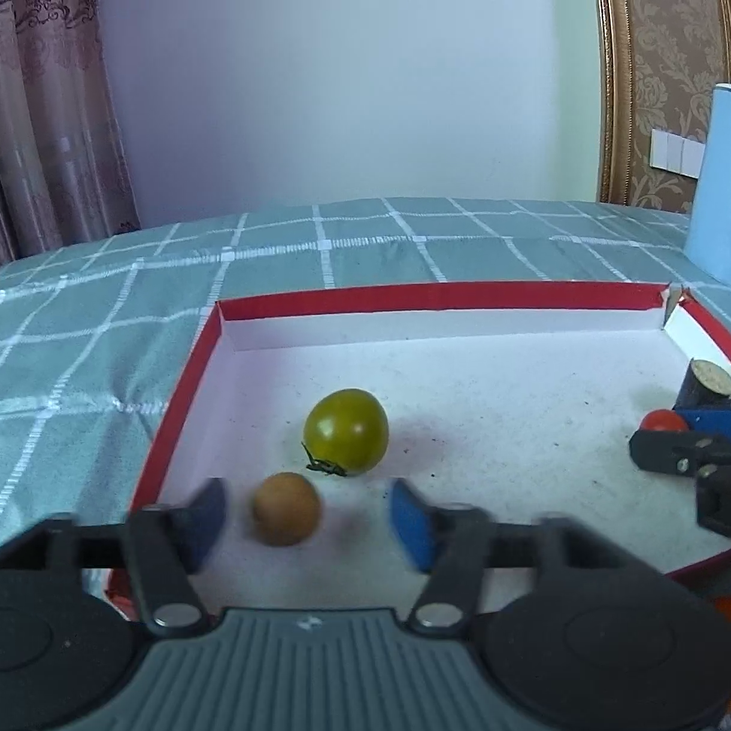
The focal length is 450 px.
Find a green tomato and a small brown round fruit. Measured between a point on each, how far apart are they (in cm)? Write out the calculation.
Green tomato: pixel (346, 430), depth ≈ 17.2 cm
Small brown round fruit: pixel (286, 503), depth ≈ 14.8 cm
Offset across the image ≈ 3.1 cm
Depth offset = 17.2 - 14.8 = 2.4 cm
Straight-line distance = sqrt(offset across the image^2 + depth offset^2) = sqrt(3.1^2 + 2.4^2) = 3.9 cm
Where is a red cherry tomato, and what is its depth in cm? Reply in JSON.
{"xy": [662, 419], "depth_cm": 16.2}
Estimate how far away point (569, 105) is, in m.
0.761
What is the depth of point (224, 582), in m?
0.150
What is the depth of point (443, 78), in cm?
81.8
